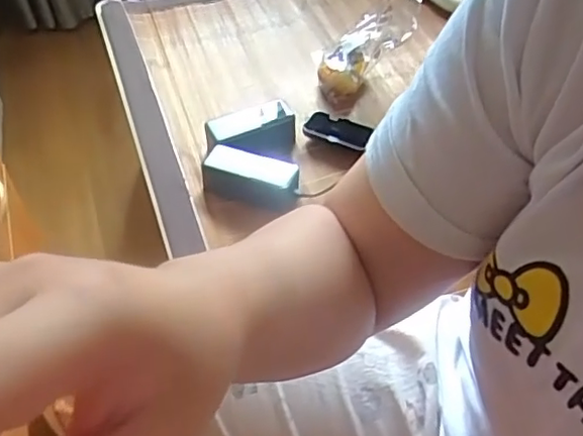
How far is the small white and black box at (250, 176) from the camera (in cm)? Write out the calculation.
Edges: (201, 166), (297, 191)
Actual size ~ 13.9 cm
Size in pixels = sqrt((297 - 201)**2 + (191 - 166)**2) = 99 px
Focal length ~ 620 px
Depth = focal length * actual size / size in pixels = 620 * 13.9 / 99 = 87.1 cm
